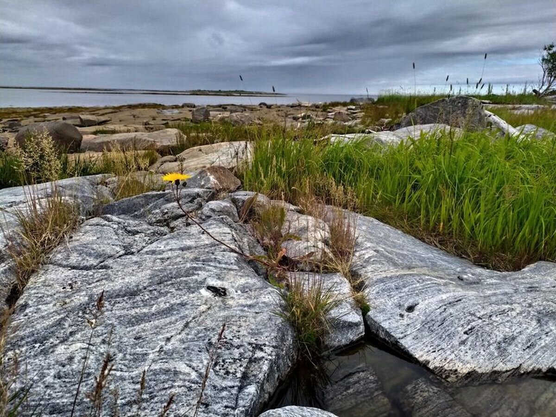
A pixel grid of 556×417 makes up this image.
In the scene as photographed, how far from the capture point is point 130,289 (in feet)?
9.23

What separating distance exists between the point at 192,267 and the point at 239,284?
0.40 metres

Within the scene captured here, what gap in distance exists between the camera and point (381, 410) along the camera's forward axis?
2.36m

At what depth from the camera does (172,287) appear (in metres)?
2.86

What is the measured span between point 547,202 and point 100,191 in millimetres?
5269

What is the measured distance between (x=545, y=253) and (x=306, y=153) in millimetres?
3210

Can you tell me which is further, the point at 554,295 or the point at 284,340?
the point at 554,295

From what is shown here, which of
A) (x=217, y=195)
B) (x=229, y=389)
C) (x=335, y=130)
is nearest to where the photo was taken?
(x=229, y=389)

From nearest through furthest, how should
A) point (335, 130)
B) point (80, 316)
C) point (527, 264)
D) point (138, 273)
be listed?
point (80, 316), point (138, 273), point (527, 264), point (335, 130)

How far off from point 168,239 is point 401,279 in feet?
6.72

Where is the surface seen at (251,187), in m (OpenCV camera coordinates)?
(-0.37, -0.29, 5.57)

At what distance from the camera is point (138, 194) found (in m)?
5.15

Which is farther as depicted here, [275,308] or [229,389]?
[275,308]

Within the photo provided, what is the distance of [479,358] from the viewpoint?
2.59 m

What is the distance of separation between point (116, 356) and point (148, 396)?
1.10 feet

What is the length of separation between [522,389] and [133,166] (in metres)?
5.22

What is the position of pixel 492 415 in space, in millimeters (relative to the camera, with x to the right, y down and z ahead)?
(1244, 1201, 2303)

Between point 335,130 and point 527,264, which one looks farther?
point 335,130

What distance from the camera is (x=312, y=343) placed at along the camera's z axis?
2775 millimetres

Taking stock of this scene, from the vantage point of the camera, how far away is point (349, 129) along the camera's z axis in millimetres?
11125

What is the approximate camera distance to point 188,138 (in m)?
11.6

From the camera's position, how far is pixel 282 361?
2516mm

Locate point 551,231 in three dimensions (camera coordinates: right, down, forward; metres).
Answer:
(2.75, 0.24, 4.00)
